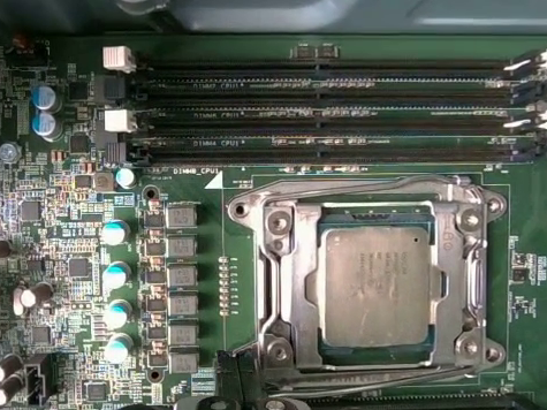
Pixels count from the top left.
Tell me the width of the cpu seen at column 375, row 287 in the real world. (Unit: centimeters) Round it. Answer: about 4 centimeters
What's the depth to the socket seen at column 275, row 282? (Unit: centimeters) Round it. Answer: about 16 centimeters
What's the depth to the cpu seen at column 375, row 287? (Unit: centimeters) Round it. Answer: about 16 centimeters
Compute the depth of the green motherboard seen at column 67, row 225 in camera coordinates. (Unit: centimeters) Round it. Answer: about 17 centimeters
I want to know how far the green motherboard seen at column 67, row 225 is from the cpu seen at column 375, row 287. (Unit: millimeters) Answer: about 114 millimeters
